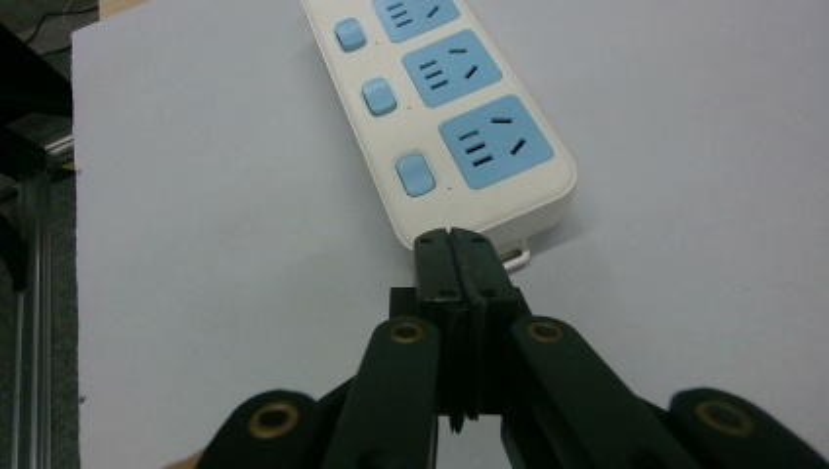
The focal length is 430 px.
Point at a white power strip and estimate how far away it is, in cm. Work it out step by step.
Location: (440, 108)
Edges: (363, 152), (522, 86)
Size in the image = sqrt((522 - 363)^2 + (152 - 86)^2) = 172 px
Real size ≈ 6.9 cm
Distance from the camera = focal length * real size / size in the image = 430 * 6.9 / 172 = 17.2 cm
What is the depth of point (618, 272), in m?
0.164
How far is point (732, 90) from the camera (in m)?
0.188
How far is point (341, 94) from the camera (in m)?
0.185
